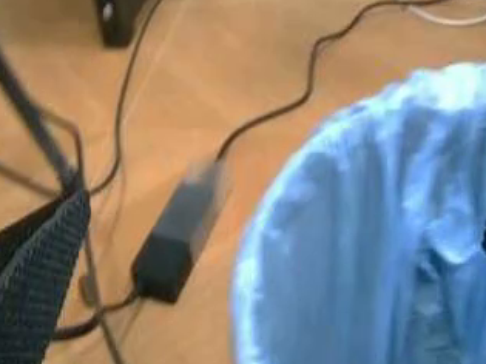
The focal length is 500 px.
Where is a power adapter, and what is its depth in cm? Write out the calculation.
Position in the image: (167, 256)
Opposite edges: (159, 218), (205, 241)
Size in pixels = sqrt((205 - 159)^2 + (241 - 218)^2) = 51 px
Actual size: about 5.8 cm
Distance = focal length * actual size / size in pixels = 500 * 5.8 / 51 = 56.9 cm
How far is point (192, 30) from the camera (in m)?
0.991
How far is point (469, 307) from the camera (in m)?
0.323
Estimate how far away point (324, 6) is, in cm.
98.7
